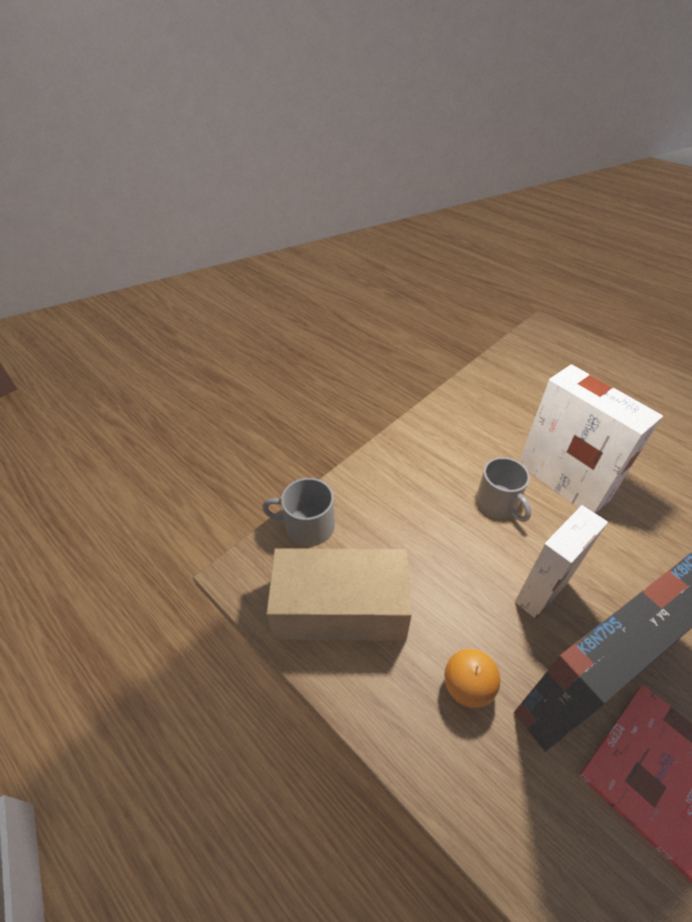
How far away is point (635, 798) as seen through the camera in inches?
23.94

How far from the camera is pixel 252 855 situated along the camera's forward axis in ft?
3.722

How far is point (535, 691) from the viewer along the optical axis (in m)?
0.605

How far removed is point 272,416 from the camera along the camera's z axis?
2077 mm

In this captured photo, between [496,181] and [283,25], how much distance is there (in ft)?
5.701

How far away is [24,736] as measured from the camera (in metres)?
1.299

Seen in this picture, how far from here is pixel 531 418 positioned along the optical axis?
3.471 feet

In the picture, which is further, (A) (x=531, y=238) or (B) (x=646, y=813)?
(A) (x=531, y=238)

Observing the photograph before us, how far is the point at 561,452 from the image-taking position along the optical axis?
87.1 centimetres

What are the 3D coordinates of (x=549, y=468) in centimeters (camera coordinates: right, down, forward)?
(36.6, 1.4, 91.3)

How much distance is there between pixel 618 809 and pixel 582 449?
1.622ft

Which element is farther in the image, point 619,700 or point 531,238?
point 531,238

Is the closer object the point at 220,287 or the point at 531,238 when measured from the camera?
the point at 220,287

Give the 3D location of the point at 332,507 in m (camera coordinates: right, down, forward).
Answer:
(-0.021, 0.076, 0.829)

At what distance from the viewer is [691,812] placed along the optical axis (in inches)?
23.54

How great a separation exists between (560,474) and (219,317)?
82.35 inches

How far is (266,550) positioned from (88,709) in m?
0.891

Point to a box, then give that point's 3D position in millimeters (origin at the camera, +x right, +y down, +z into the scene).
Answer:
(340, 594), at (-8, 186, 704)
